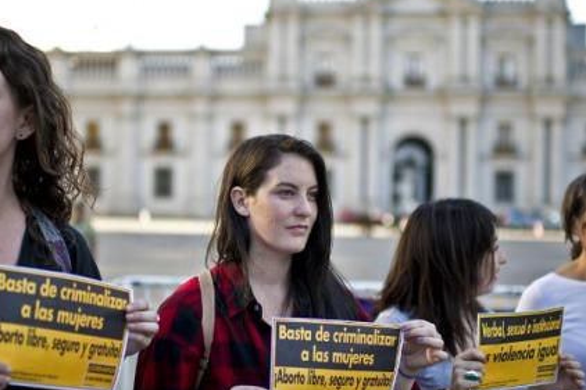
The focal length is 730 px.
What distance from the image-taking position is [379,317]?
267 centimetres

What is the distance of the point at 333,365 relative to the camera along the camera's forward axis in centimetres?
214

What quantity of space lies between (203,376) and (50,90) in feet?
3.04

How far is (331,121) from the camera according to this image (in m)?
38.0

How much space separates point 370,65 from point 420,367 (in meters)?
36.3

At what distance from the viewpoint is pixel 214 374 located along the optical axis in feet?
6.86

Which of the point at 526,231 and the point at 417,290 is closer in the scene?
the point at 417,290

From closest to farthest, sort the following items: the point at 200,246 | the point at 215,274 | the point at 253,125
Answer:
the point at 215,274
the point at 200,246
the point at 253,125

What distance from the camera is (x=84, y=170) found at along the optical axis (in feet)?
7.48

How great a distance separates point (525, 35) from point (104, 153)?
23.0m

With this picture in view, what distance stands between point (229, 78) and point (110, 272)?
26.9m

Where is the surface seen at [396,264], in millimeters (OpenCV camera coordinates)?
(400, 269, 2802)

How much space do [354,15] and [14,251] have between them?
37146 millimetres

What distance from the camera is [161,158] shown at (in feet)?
128

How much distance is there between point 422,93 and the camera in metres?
37.8

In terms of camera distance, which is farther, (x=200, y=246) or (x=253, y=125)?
(x=253, y=125)

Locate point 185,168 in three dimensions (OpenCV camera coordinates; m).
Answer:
(-5.78, -1.42, 38.97)

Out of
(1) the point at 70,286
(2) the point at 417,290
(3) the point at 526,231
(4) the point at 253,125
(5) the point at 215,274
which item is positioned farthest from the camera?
(4) the point at 253,125

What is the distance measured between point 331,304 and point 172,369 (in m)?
0.57

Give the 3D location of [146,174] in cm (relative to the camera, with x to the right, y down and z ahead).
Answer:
(-795, -113, 3937)

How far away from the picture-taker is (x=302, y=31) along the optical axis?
3798 cm

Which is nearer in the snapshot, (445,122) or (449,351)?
(449,351)

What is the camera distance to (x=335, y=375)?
213 cm
